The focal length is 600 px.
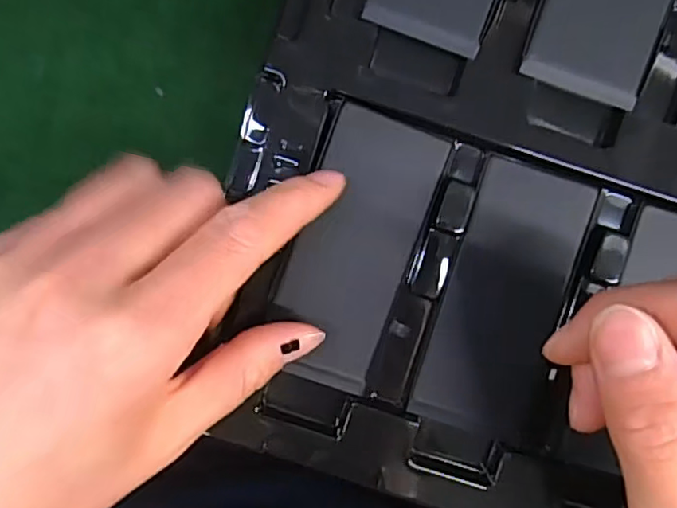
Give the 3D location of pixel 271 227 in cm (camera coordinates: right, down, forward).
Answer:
(-1.9, -0.8, 17.4)

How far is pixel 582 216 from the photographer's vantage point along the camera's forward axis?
22.0cm

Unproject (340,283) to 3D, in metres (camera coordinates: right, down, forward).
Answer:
(0.001, 0.011, 0.221)

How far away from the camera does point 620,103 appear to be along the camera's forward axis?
0.214 meters

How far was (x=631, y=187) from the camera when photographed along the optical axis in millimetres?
218

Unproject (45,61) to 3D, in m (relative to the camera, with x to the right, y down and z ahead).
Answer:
(-0.131, -0.086, 0.267)

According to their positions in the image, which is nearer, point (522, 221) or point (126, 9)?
point (522, 221)

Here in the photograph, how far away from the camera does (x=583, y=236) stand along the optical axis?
22.1 cm

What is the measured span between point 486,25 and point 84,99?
0.176m

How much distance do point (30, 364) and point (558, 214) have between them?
17.8 cm

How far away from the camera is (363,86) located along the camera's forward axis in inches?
8.42

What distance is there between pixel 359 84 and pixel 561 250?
95mm

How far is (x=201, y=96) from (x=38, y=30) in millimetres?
76

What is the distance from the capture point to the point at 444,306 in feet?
0.730

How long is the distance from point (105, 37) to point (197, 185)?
13.1 centimetres

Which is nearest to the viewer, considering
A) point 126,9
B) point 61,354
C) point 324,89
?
point 61,354

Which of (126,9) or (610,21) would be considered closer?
(610,21)

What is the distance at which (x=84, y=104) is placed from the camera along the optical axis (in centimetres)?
26.9

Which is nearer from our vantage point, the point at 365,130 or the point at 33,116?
the point at 365,130

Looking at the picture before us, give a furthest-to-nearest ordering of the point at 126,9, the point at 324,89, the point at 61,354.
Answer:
the point at 126,9 > the point at 324,89 > the point at 61,354

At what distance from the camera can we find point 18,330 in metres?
0.156

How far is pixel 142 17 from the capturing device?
26.6 cm

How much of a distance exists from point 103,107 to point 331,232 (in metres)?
0.129
